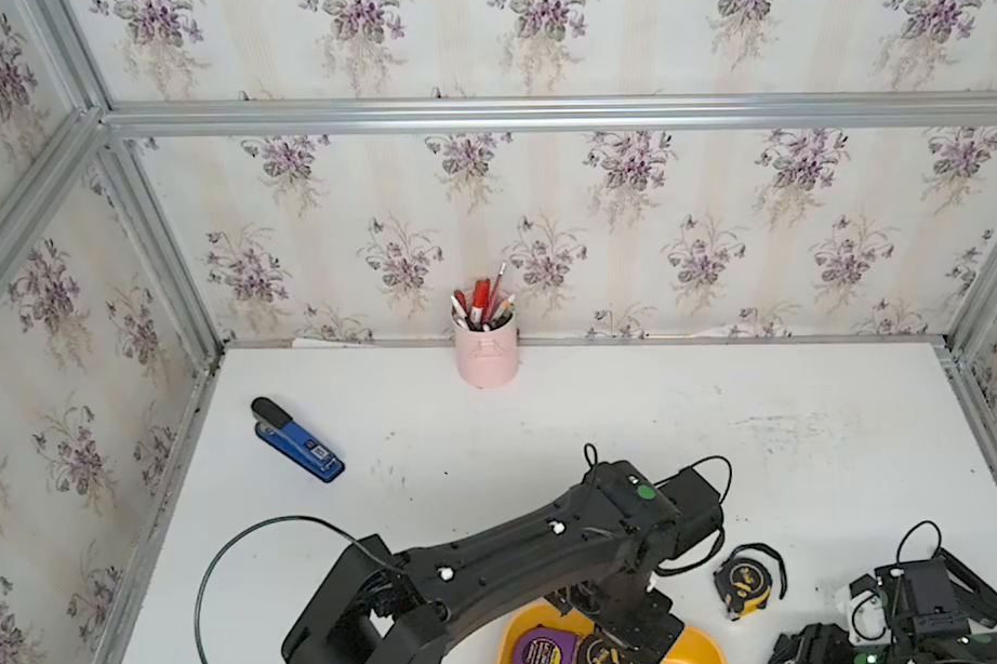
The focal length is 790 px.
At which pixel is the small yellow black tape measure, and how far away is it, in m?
(743, 582), 0.939 m
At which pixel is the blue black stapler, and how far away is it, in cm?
(276, 427), 106.8 cm
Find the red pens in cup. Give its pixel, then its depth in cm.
(481, 309), 113.3 cm
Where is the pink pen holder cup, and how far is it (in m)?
(484, 359), 1.121 m
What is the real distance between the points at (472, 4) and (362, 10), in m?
0.124
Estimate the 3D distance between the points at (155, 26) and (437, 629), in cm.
80.5
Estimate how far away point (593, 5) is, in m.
0.899
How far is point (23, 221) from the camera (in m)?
0.797
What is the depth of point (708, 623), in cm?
93.6
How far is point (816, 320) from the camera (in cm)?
125.4
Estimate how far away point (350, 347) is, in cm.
125.2
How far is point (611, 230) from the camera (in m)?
1.130
